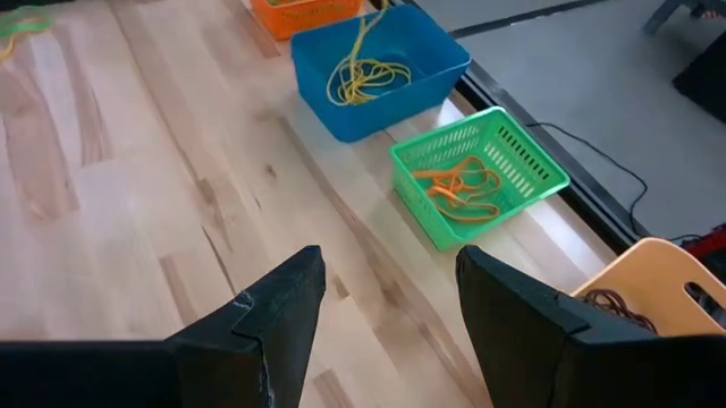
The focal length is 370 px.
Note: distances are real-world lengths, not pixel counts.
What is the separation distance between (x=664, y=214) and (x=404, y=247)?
171.6 cm

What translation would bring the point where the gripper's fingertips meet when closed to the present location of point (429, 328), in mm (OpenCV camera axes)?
(50, 94, 214)

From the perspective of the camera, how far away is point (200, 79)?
441mm

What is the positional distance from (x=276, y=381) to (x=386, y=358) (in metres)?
0.262

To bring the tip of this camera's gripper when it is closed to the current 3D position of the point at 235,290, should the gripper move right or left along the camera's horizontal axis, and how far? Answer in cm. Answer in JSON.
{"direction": "left", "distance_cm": 11.8}

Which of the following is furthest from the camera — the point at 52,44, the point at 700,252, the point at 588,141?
the point at 588,141

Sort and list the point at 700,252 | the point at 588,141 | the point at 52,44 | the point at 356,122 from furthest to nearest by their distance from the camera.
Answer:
the point at 588,141, the point at 700,252, the point at 52,44, the point at 356,122

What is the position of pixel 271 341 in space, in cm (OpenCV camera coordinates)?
(-1.5, 2.3, 6.1)

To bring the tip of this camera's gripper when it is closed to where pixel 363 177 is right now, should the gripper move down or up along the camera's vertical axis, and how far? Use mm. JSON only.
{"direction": "up", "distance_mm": 43}

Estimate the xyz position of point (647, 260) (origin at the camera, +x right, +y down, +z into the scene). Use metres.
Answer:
(0.253, 0.053, 0.322)

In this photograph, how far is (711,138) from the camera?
6.111 feet

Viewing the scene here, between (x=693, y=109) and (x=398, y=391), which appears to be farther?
(x=693, y=109)

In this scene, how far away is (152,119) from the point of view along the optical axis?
1.310ft

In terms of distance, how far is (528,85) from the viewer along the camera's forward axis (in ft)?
6.229

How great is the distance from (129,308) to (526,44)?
2.357 metres

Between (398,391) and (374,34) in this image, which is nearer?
(398,391)

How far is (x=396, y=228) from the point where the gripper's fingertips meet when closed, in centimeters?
26.3

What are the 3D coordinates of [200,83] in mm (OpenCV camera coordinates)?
(-191, -139, 438)

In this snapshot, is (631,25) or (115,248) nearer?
(115,248)

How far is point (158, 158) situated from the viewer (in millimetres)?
375

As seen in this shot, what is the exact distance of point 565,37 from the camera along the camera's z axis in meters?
2.199

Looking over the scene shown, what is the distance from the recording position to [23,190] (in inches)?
13.21

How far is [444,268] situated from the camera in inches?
13.99

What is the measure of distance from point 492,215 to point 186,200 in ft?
1.017

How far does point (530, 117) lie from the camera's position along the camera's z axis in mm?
1765

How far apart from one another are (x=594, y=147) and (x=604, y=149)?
0.154 feet

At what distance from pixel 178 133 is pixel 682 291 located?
504 millimetres
